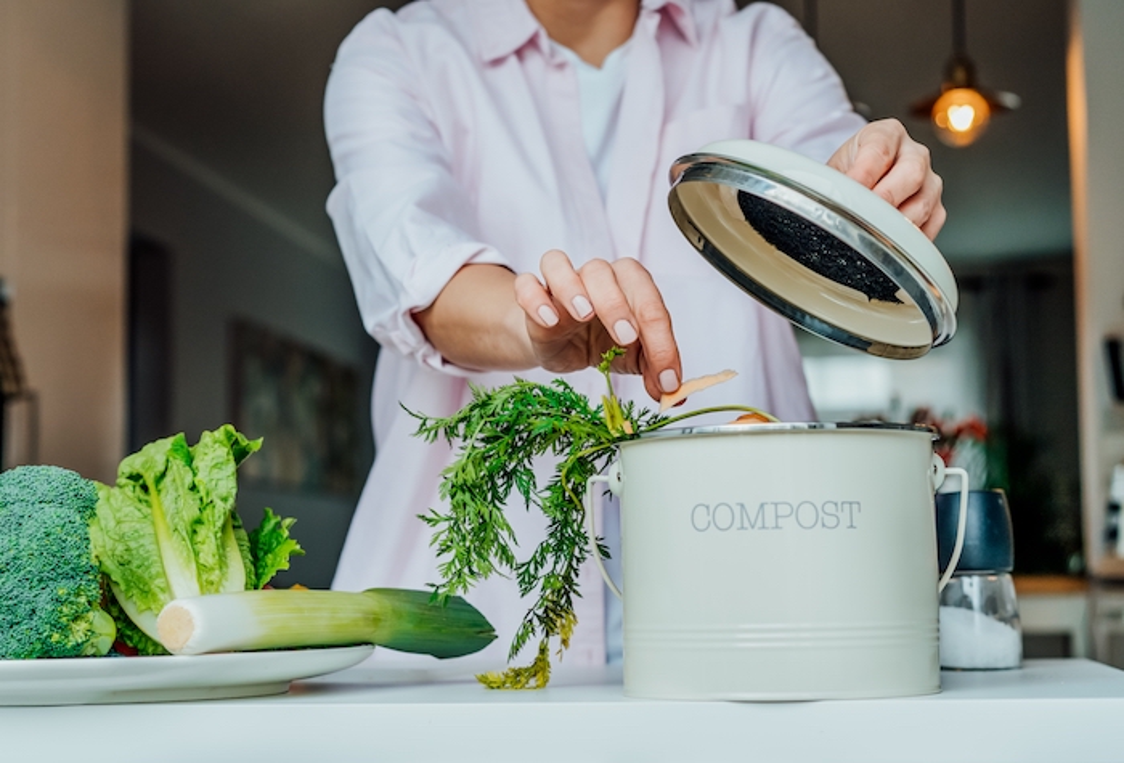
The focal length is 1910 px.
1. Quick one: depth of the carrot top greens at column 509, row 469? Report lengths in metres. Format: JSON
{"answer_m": 1.141}
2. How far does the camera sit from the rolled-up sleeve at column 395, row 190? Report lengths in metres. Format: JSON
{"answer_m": 1.516}
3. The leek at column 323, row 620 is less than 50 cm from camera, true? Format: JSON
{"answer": false}
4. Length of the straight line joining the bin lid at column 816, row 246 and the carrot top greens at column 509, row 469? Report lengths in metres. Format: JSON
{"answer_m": 0.225}
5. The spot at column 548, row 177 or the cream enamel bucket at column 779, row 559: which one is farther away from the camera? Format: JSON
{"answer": "spot at column 548, row 177"}
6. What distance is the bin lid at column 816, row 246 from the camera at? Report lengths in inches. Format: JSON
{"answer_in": 44.3}
